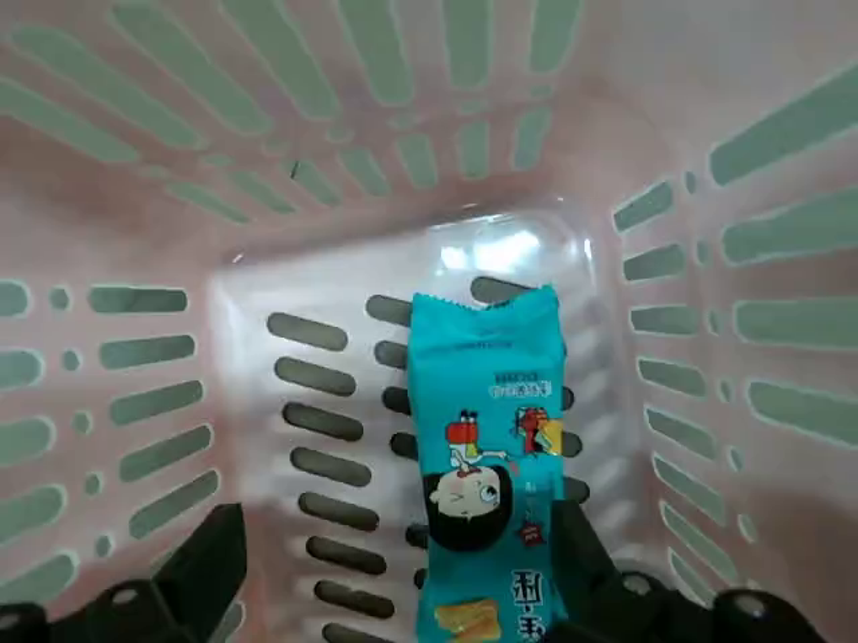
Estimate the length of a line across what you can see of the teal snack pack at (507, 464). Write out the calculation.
Actual span ≈ 4.5 cm
Edges: (420, 466), (562, 464)
Apparent span = √((562 − 420)² + (466 − 464)²) = 142 px
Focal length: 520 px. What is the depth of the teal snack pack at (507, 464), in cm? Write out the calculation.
Depth = focal length × actual span / apparent span = 520 × 4.5 / 142 = 16.5 cm
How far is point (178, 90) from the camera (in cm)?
9.7
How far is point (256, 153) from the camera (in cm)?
13.1
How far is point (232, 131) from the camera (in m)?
0.12
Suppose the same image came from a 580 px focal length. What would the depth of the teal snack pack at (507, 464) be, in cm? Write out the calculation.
Depth = focal length × actual span / apparent span = 580 × 4.5 / 142 = 18.4 cm
